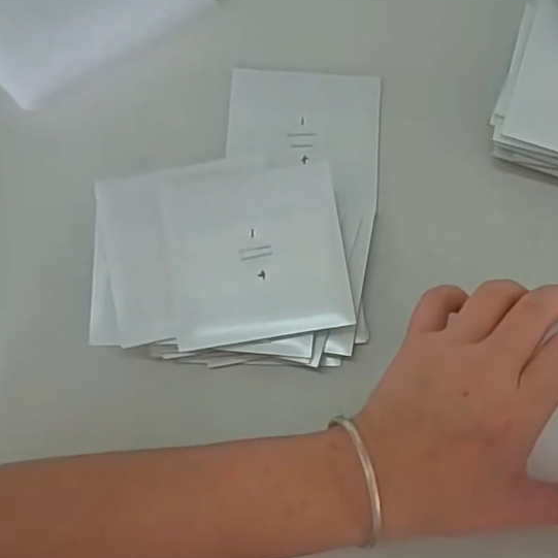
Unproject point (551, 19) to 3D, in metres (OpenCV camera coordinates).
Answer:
(0.155, -0.147, 0.338)

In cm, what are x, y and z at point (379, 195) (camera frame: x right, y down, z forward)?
(6.1, -4.8, 36.2)

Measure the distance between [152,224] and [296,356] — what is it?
9.9 centimetres

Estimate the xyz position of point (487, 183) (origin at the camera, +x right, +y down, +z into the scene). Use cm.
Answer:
(13.1, -6.0, 37.0)

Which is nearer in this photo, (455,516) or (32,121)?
(455,516)

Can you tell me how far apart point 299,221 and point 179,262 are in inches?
2.52

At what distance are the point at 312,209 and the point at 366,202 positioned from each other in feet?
0.133

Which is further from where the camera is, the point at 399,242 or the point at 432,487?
the point at 399,242

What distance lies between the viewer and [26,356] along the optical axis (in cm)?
36.8

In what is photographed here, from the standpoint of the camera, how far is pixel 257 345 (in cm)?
32.6

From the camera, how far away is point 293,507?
260 millimetres

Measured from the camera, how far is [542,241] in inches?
13.71

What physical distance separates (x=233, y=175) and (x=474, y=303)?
0.145m

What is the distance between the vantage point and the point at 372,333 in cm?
34.3

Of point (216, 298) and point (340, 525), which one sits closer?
point (340, 525)

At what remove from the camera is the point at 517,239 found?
0.352 meters

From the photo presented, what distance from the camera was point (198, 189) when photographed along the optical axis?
0.339 m

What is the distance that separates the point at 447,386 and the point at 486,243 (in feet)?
0.423

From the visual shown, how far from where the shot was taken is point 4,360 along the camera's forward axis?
0.369m

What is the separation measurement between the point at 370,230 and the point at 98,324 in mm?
150

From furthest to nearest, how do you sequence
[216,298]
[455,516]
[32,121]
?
[32,121] → [216,298] → [455,516]

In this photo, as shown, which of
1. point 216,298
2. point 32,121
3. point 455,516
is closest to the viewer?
point 455,516

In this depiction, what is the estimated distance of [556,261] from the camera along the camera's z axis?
0.341 meters
